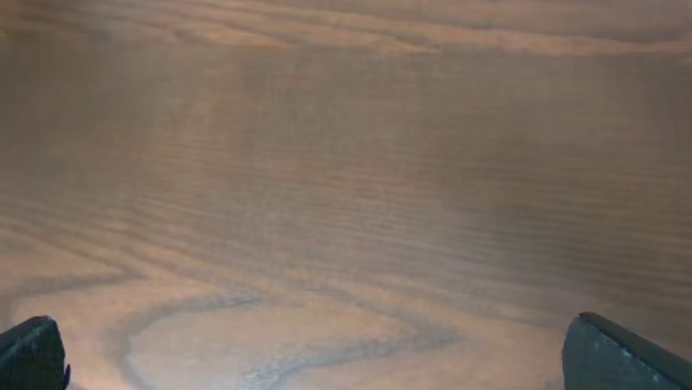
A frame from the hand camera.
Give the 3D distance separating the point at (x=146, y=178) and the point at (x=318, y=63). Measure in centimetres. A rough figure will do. 14 centimetres
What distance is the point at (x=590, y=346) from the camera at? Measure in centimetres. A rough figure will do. 9 centimetres
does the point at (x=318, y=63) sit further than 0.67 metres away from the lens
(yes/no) no
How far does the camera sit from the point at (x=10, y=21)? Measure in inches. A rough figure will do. 17 inches
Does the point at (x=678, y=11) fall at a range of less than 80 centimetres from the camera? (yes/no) yes
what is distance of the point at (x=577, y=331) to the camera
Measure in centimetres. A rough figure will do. 9 centimetres
